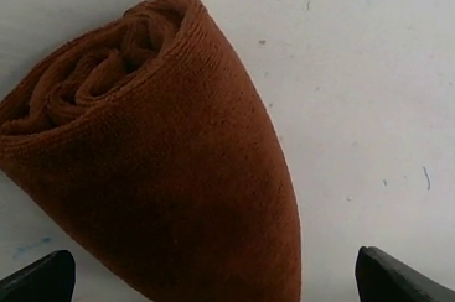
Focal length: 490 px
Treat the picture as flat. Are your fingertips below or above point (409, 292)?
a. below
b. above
b
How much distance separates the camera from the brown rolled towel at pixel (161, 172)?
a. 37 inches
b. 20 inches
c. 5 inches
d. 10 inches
c
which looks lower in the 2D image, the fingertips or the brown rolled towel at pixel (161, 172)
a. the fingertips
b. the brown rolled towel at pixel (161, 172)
a
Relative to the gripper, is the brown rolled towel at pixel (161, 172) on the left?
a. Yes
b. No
a
